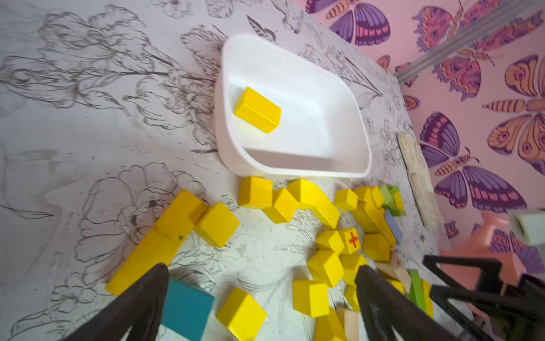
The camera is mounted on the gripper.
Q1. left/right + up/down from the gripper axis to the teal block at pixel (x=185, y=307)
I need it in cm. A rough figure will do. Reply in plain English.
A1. Roughly 6 cm left and 7 cm down.

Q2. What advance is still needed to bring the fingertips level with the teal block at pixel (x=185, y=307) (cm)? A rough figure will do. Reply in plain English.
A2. Something like 3 cm.

